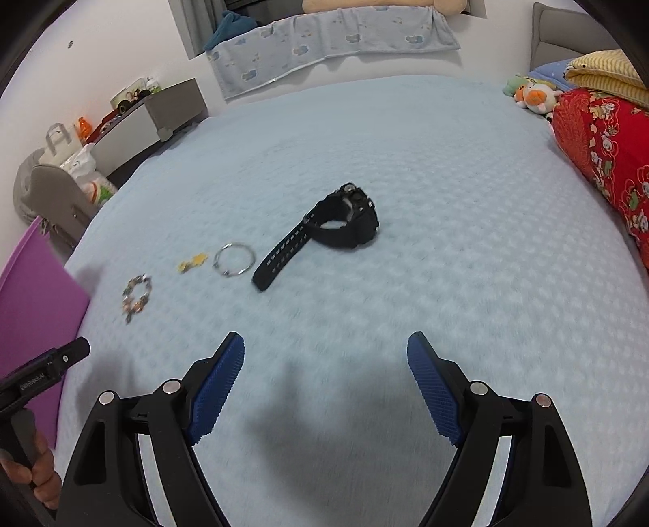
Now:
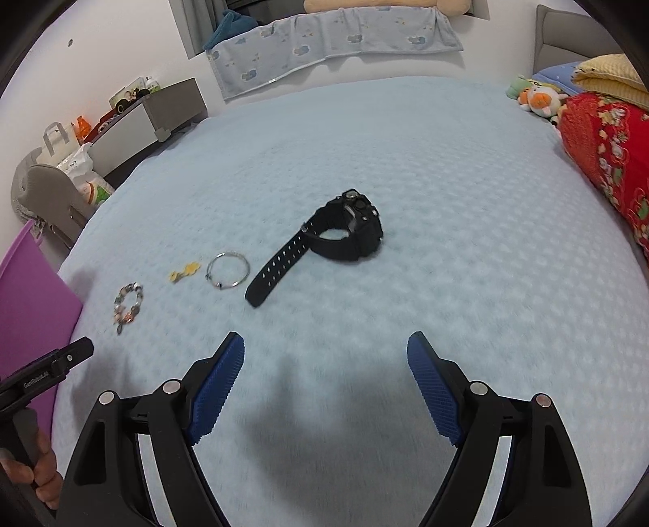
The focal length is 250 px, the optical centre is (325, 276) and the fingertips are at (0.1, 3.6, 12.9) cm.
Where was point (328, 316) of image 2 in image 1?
[329, 298]
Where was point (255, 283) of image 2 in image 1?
[260, 270]
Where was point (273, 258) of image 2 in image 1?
[277, 247]
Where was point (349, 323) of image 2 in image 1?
[348, 304]
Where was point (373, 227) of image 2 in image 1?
[369, 216]
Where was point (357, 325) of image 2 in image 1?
[355, 305]
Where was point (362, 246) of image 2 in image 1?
[359, 234]
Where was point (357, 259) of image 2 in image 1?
[355, 247]
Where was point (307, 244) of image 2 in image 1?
[309, 234]
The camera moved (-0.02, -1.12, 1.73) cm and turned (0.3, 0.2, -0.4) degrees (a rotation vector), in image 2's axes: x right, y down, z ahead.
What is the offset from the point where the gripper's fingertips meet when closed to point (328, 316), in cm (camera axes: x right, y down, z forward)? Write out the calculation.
In image 1: (329, 298)
Lens distortion: small
Without the rotation = (329, 298) rotated by (-0.3, -0.2, 0.4) degrees = (328, 299)
Parallax in y = 299 - 316 = -17 px
Pixels from centre = 299 - 276 = 23 px
Depth = (focal length * move down - pixels from centre * move ahead) / parallax = (250 * (-1.12) - 23 * 1.73) / (-17) = (-280 - 39.79) / (-17) = -319.79 / (-17) = 18.8 cm
Right of the camera = (x - centre x) * depth / focal length = (328 - 325) * 18.8 / 250 = 0.2 cm
Down from the camera = (y - centre y) * depth / focal length = (316 - 276) * 18.8 / 250 = 3.0 cm
From the fingertips = (right, down, depth) - fingertips = (0.2, 3.0, 18.8) - (0.1, 3.6, 12.9) = (0.1, -0.6, 5.9) cm
Would closing now pinch that exact spot? no
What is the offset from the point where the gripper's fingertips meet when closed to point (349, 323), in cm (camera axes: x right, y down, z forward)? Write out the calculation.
In image 1: (348, 304)
Lens distortion: small
Without the rotation = (348, 304) rotated by (-0.3, -0.2, 0.4) degrees = (347, 305)
Parallax in y = 305 - 323 = -18 px
Pixels from centre = 305 - 276 = 29 px
Depth = (focal length * move down - pixels from centre * move ahead) / parallax = (250 * (-1.12) - 29 * 1.73) / (-18) = (-280 - 50.17) / (-18) = -330.17 / (-18) = 18.3 cm
Right of the camera = (x - centre x) * depth / focal length = (349 - 325) * 18.3 / 250 = 1.8 cm
Down from the camera = (y - centre y) * depth / focal length = (323 - 276) * 18.3 / 250 = 3.4 cm
From the fingertips = (right, down, depth) - fingertips = (1.8, 3.4, 18.3) - (0.1, 3.6, 12.9) = (1.7, -0.2, 5.4) cm
Would closing now pinch that exact spot? no
